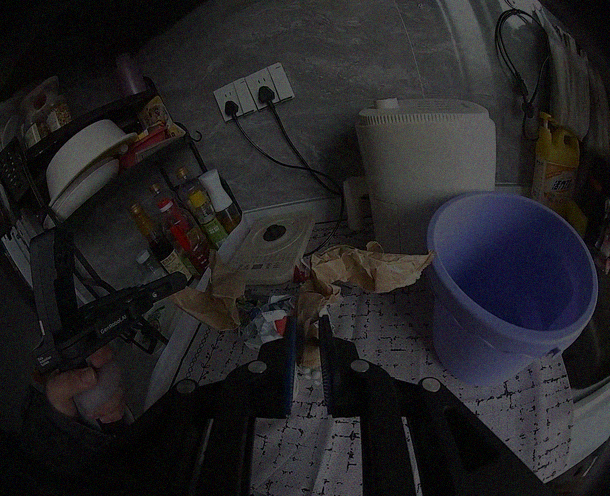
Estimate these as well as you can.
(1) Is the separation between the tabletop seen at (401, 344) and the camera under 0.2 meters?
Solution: no
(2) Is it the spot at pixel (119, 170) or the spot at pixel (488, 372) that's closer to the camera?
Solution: the spot at pixel (488, 372)
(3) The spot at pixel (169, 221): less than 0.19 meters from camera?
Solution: no
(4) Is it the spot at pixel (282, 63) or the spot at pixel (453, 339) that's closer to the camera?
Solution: the spot at pixel (453, 339)
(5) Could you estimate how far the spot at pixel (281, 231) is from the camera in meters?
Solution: approximately 0.535 meters
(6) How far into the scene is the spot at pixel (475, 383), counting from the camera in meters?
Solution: approximately 0.196 meters
